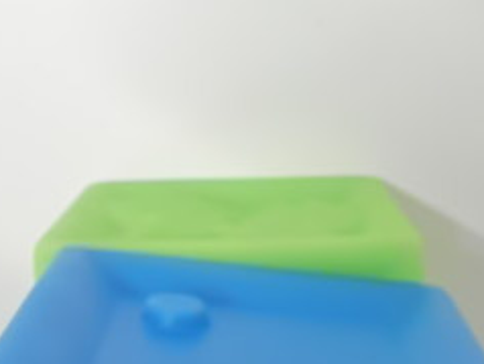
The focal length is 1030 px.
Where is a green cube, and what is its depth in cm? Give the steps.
Position in the image: (342, 226)
Edge pixels: (58, 223), (414, 229)
Size in pixels = √((414 - 58)² + (229 - 223)²) = 356 px
Actual size ≈ 5.4 cm
Distance from the camera = focal length · actual size / size in pixels = 1030 · 5.4 / 356 = 15.6 cm
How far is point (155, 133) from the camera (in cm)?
18.6
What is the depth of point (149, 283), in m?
0.129
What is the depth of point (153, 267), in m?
0.134
